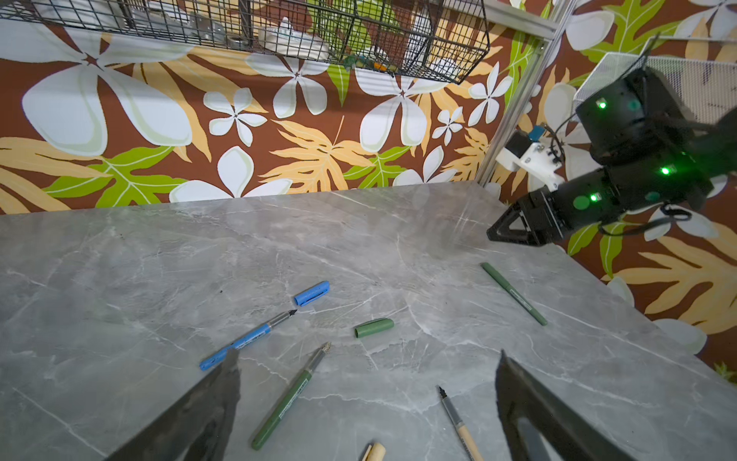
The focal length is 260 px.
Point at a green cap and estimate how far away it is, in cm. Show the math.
Pixel: (377, 325)
Edges: (354, 332), (392, 321)
Span in the image = √((392 − 354)² + (332 − 321)²) = 40 px
Physical span ≈ 5.8 cm
Distance from the camera = focal length × physical span ÷ span in the image = 260 × 5.8 ÷ 40 = 37.7 cm
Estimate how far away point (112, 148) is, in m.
0.407
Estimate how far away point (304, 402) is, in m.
0.290
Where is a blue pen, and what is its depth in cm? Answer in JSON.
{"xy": [259, 332], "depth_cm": 32.9}
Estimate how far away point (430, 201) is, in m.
0.682
